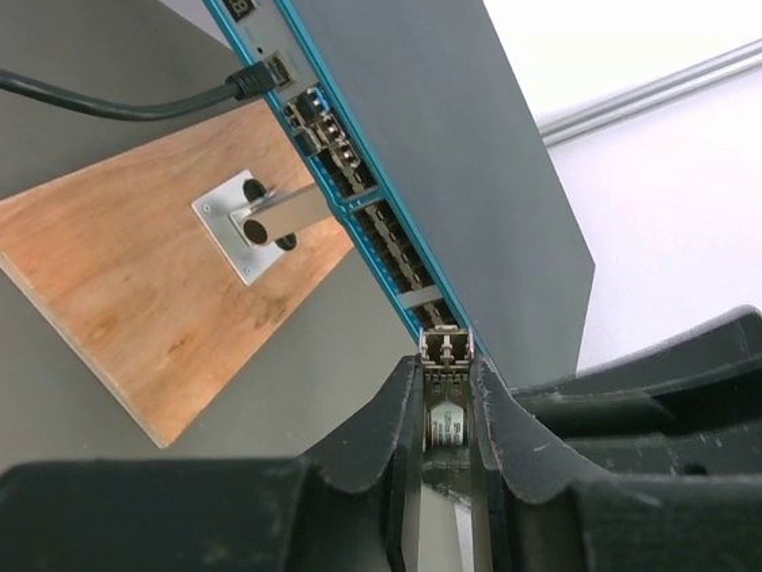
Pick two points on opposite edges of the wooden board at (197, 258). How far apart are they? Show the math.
Real size ≈ 22.2 cm
Opposite edges: (109, 159), (267, 338)
Size in pixels = sqrt((267 - 109)^2 + (338 - 159)^2) = 239 px
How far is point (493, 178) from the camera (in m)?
0.404
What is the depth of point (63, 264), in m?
0.405
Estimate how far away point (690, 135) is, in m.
0.803
